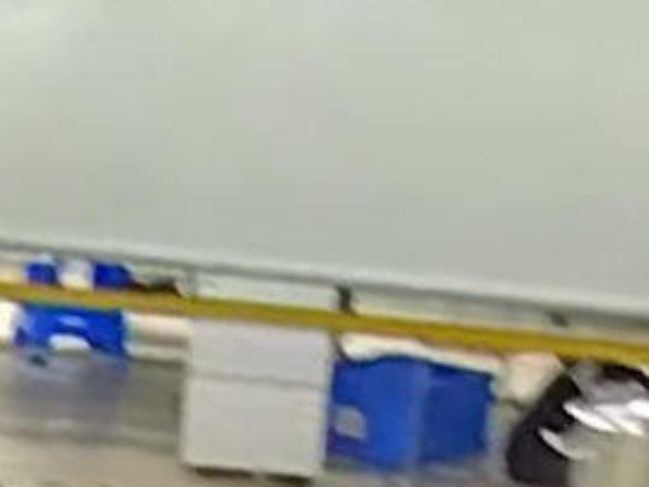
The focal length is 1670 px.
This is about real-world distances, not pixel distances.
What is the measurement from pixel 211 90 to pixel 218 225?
19 millimetres

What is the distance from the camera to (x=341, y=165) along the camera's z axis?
24.2 cm

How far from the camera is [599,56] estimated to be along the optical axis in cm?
24.3

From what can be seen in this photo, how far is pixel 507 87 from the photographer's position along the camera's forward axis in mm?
243

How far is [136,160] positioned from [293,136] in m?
0.023

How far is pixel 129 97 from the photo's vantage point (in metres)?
0.236

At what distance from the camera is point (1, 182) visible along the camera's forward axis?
234 millimetres

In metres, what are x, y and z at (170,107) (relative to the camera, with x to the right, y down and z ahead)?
(-0.022, -0.019, 0.237)

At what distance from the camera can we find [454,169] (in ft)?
0.800

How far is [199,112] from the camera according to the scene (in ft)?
0.781

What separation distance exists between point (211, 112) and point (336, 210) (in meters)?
0.023

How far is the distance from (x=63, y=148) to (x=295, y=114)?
3.4cm

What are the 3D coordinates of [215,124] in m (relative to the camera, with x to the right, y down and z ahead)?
(-0.016, -0.017, 0.239)

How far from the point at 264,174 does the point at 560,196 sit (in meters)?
0.043

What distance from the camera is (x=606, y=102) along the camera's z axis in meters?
0.243

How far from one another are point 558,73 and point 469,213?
24 millimetres

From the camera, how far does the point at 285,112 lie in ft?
0.790

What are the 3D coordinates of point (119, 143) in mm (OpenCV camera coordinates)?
(-29, -14, 236)
